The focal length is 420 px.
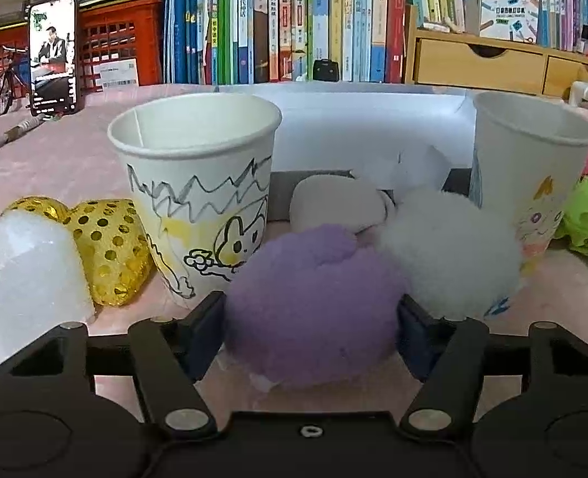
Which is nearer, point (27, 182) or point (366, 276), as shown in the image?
point (366, 276)

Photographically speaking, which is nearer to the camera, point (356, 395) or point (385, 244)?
point (356, 395)

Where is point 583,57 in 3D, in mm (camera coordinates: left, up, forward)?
(-509, 306, 542)

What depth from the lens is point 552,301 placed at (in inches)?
7.67

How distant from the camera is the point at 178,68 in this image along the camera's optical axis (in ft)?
1.81

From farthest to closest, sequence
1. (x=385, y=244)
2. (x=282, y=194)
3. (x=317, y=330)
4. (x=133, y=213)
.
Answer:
(x=282, y=194), (x=133, y=213), (x=385, y=244), (x=317, y=330)

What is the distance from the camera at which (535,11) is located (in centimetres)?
51.8

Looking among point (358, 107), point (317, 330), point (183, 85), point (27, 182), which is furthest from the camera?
point (183, 85)

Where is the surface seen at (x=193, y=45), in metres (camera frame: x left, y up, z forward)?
(0.146, 0.273, 0.535)

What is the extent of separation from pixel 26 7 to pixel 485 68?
27.27 inches

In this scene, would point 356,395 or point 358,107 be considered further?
point 358,107

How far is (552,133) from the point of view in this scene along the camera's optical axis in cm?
20.8

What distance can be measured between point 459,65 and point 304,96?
290 mm

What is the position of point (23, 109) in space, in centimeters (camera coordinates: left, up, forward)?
(40.5, 18.0, 49.7)

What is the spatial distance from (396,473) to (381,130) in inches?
14.80

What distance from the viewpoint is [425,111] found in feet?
1.47

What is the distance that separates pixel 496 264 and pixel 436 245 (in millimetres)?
30

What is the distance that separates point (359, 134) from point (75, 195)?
0.26m

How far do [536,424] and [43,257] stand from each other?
0.556ft

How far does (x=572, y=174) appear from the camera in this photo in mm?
174

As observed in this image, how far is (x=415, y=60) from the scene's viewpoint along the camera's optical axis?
0.56 m

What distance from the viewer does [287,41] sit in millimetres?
574

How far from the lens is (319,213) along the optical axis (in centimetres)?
21.0
